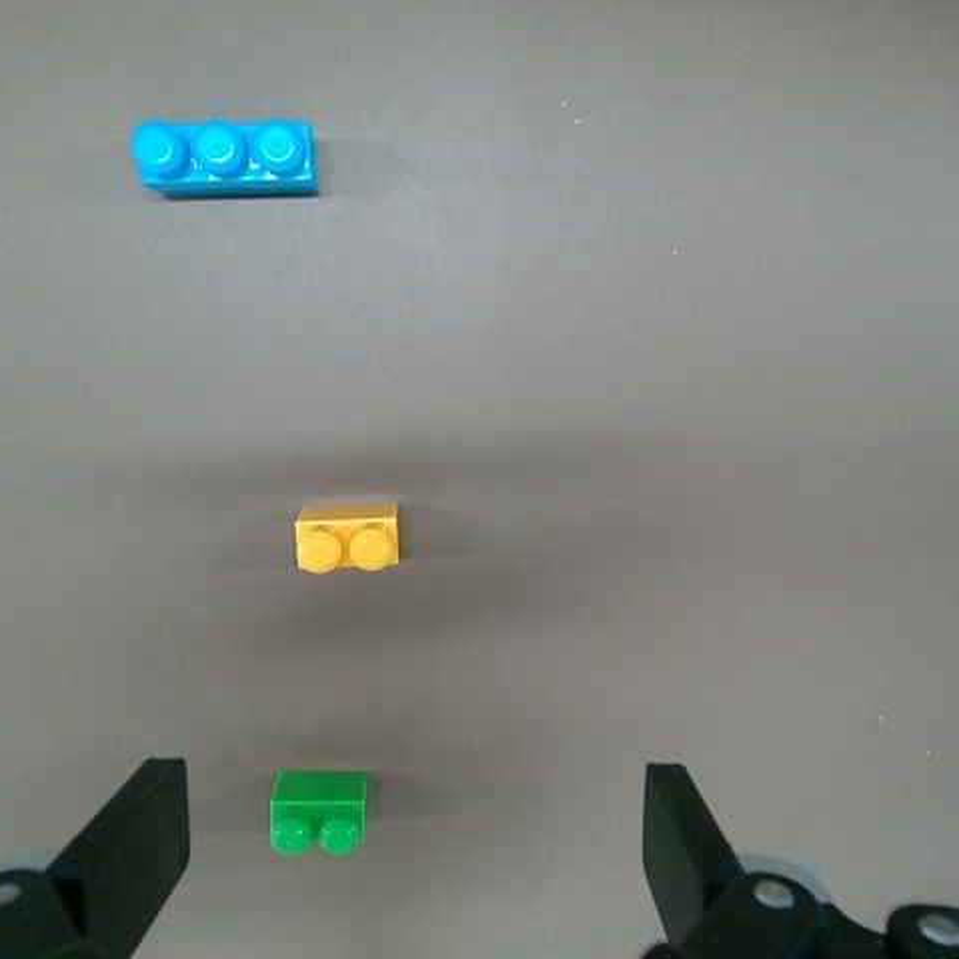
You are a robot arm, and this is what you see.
Q1. in the picture, is the block near (215,159) down or up relative to the green brick near (317,807)?
A1. Up

Q2. Is the green brick near (317,807) too wide for the robot's fingers, which open to 0.043 meters?
A2. Yes

Q3. Does the block near (215,159) have to move left or right to be centred horizontally in the picture?
A3. Right

Q4. Based on the photo, is the block near (215,159) narrow enough to grip with fingers that open to 0.1 meters?
A4. Yes

